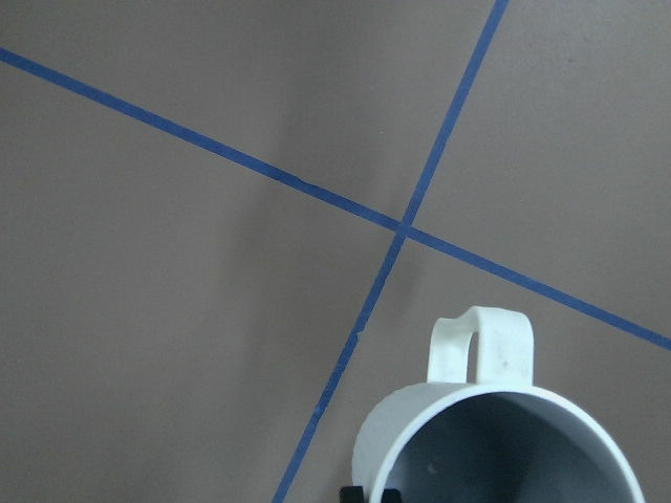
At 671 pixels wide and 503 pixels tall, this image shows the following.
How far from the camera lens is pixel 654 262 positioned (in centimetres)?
43.9

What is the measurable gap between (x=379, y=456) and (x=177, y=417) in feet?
1.08

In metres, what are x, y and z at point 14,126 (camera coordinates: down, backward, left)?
(-0.107, -0.406, 0.269)

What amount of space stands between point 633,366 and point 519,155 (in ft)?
0.74

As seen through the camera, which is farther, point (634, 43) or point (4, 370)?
point (4, 370)

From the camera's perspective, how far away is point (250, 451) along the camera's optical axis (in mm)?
455

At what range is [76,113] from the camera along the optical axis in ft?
1.33

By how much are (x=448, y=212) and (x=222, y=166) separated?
19.9 centimetres

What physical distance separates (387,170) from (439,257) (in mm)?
90

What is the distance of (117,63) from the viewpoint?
40.1 cm

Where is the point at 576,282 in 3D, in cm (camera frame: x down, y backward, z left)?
(2.5, -44.0, -21.7)

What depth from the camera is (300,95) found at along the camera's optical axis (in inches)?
16.10

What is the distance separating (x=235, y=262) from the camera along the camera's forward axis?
428 mm

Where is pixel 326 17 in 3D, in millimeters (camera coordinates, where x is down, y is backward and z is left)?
(-195, -400, 8)

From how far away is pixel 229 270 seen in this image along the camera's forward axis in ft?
1.41

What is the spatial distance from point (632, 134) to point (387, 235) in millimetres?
230

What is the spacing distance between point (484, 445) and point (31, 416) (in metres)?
0.41

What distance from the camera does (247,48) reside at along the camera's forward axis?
1.319 ft

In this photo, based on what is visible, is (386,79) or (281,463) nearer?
(386,79)

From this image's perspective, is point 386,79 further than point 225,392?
No

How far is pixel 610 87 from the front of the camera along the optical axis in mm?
415

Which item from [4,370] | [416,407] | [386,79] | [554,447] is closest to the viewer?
[416,407]

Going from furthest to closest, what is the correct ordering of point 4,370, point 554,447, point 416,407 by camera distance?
point 4,370 > point 554,447 > point 416,407
